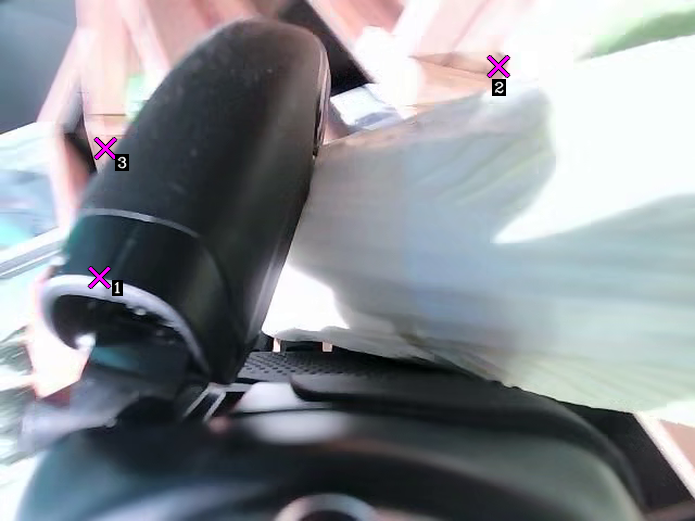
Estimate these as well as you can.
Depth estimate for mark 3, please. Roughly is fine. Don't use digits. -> Fifty-nine centimetres
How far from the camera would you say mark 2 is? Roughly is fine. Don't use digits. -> Thirty-one centimetres
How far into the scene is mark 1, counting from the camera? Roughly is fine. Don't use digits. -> Five centimetres
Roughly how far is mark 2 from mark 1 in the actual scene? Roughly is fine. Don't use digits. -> Thirty-nine centimetres
